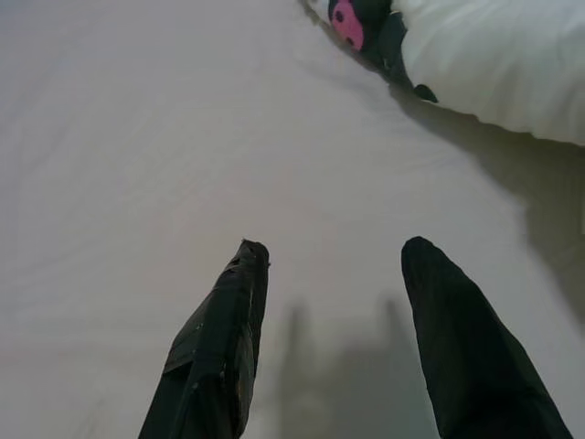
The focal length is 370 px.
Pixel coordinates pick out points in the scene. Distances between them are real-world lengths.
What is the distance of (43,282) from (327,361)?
21.3 centimetres

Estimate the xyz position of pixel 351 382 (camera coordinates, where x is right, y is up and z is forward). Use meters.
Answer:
(0.028, -0.078, 0.181)

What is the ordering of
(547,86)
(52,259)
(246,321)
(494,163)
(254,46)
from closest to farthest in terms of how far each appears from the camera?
(246,321), (547,86), (494,163), (52,259), (254,46)

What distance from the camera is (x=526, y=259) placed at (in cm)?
18.9

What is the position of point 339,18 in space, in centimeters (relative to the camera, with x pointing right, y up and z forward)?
(3.7, 16.5, 30.5)

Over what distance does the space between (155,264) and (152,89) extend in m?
0.197

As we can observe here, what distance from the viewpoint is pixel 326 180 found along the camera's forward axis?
24.7 centimetres

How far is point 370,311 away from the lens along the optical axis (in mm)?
194

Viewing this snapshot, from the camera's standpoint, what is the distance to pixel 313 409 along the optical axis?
0.592 feet

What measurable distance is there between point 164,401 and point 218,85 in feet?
1.029

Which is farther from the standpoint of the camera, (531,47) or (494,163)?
(494,163)

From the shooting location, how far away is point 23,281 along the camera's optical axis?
27.3 cm

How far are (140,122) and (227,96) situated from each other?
0.278ft

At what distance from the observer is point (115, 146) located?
32.8 centimetres

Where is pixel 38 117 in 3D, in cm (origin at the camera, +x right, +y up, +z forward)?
(-27.0, 11.0, 39.6)

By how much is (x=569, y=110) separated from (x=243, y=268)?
16.7cm

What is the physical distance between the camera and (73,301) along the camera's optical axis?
9.88 inches

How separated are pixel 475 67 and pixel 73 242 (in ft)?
0.960

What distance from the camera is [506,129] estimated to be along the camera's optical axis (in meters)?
0.215

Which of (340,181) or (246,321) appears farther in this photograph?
(340,181)

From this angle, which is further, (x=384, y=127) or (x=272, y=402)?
(x=384, y=127)

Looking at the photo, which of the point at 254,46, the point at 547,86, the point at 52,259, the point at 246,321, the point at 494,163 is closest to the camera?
the point at 246,321

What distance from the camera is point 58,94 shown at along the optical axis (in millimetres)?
411
